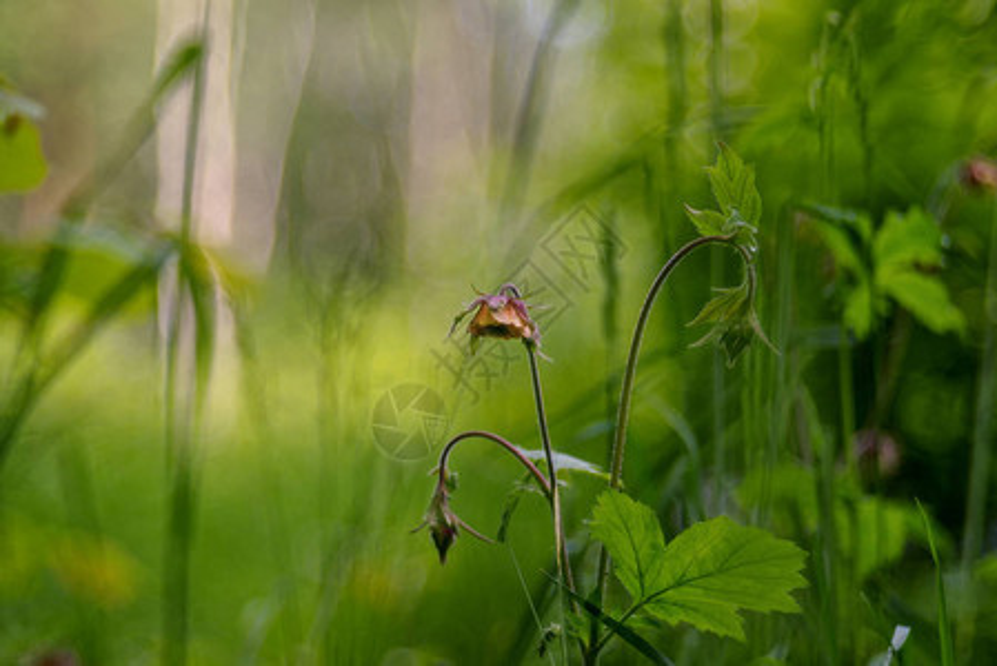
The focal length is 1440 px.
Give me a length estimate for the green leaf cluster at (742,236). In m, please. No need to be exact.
About 0.04 meters
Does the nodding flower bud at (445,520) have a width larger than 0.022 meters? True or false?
False
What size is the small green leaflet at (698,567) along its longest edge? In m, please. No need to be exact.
About 0.04 meters
